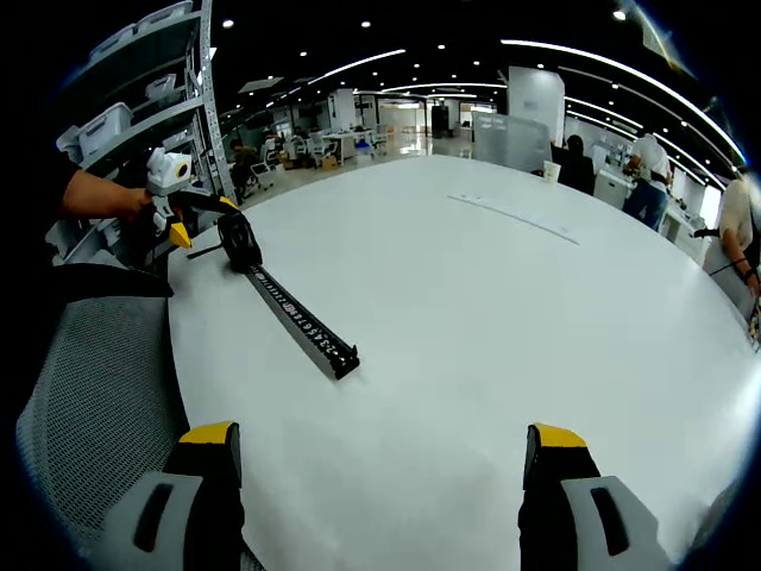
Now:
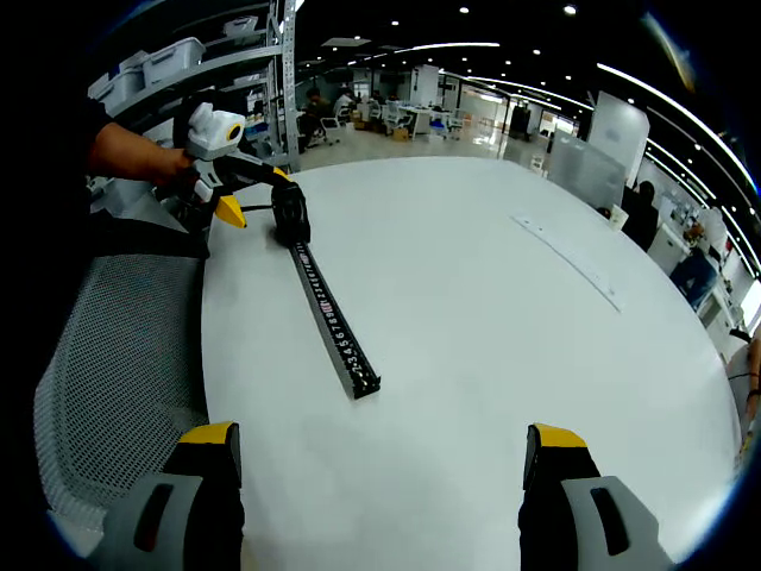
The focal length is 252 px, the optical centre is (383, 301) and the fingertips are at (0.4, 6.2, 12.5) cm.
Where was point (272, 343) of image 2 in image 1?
[244, 352]
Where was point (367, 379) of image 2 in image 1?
[344, 355]
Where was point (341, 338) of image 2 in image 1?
[309, 328]
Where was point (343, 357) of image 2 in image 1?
[315, 343]
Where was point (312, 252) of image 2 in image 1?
[266, 270]
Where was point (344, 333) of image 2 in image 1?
[311, 323]
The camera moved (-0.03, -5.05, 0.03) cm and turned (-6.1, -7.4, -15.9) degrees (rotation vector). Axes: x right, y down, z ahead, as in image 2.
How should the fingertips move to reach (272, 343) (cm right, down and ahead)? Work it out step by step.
Match in image 1: (244, 352)
Lens distortion: significant, but it mostly cancels in the depth
Without the rotation = (244, 352) rotated by (6.1, 7.4, 15.9) degrees = (280, 290)
Disparity in y = 290 - 343 = -53 px
Pixels from centre = 290 - 301 = -11 px
Depth = (focal length * move down - pixels from centre * move ahead) / disparity = (252 * (-5.05) - (-11) * 0.03) / (-53) = (-1272.6 - (-0.33)) / (-53) = -1272.27 / (-53) = 24.0 cm
Right of the camera ~ -11.5 cm
Down from the camera ~ 4.3 cm
From the fingertips = (right, down, depth) - fingertips = (-11.5, 4.3, 24.0) - (0.4, 6.2, 12.5) = (-11.9, -1.9, 11.5) cm
Would the fingertips close on that exact spot? no
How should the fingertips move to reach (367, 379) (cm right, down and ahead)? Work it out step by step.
Match in image 1: (344, 355)
Lens distortion: small
Without the rotation = (344, 355) rotated by (6.1, 7.4, 15.9) degrees = (368, 319)
Disparity in y = 319 - 379 = -60 px
Pixels from centre = 319 - 301 = 18 px
Depth = (focal length * move down - pixels from centre * move ahead) / disparity = (252 * (-5.05) - 18 * 0.03) / (-60) = (-1272.6 - 0.54) / (-60) = -1273.14 / (-60) = 21.2 cm
Right of the camera ~ -1.4 cm
Down from the camera ~ 6.8 cm
From the fingertips = (right, down, depth) - fingertips = (-1.4, 6.8, 21.2) - (0.4, 6.2, 12.5) = (-1.8, 0.6, 8.7) cm
Would the fingertips close on that exact spot? no
